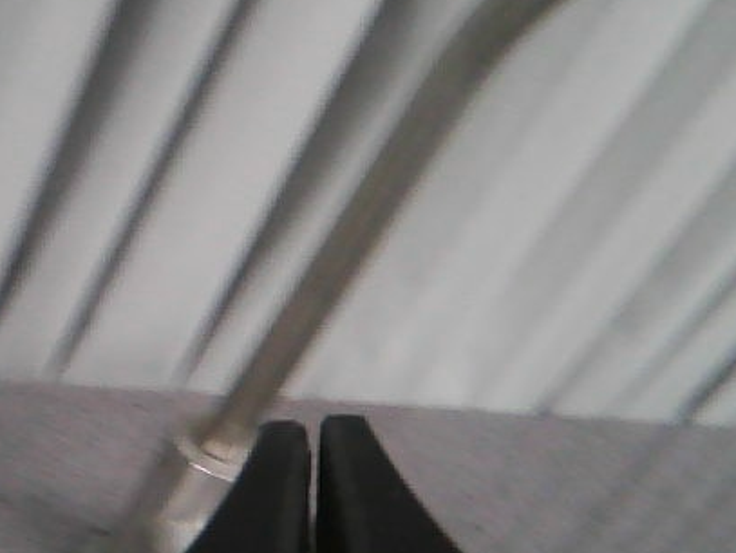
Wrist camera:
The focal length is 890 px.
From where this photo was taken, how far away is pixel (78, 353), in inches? 19.5 in
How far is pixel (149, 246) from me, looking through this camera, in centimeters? 47.1 cm
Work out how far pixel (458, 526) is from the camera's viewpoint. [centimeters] 60.0 cm
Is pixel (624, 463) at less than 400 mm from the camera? no
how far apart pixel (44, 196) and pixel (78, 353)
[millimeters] 109 mm
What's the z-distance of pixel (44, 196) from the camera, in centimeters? 42.4 cm
